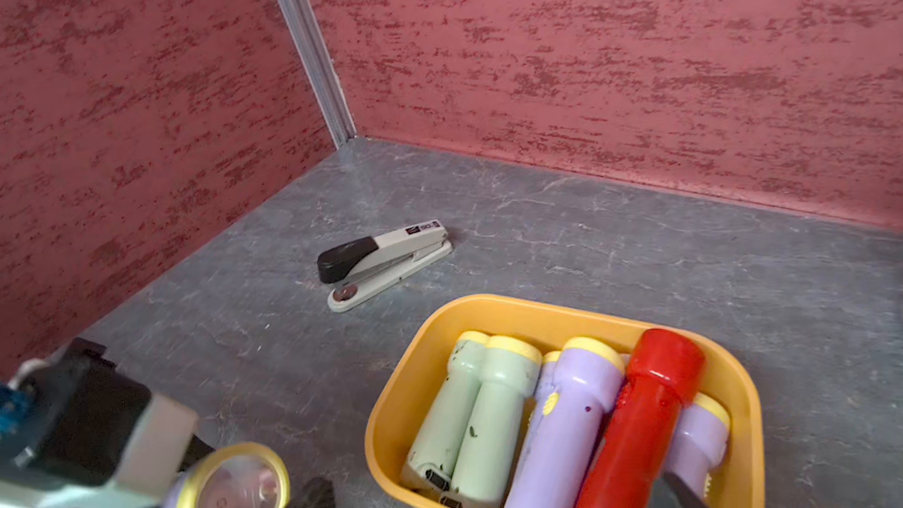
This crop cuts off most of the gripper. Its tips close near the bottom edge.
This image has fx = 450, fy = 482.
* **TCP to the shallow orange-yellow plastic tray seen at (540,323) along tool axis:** 24.5 cm
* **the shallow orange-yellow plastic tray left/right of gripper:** right
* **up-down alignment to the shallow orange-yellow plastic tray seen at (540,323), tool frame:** 12.9 cm down
